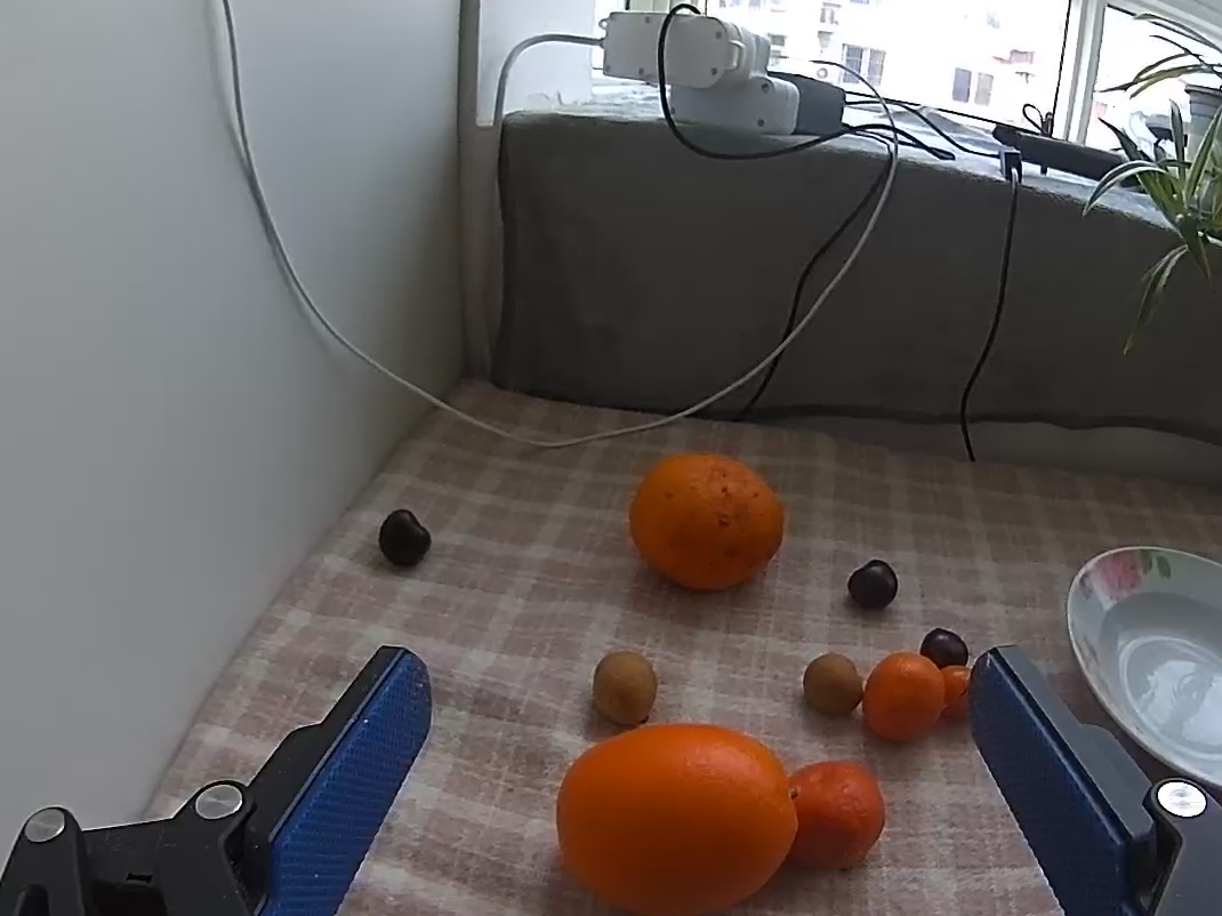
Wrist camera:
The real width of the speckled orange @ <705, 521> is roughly 0.07 meters.
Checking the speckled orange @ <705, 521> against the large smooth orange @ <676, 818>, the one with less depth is the large smooth orange.
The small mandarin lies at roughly 0.21 meters from the camera.
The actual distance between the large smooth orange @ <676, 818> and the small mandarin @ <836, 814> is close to 0.06 meters.
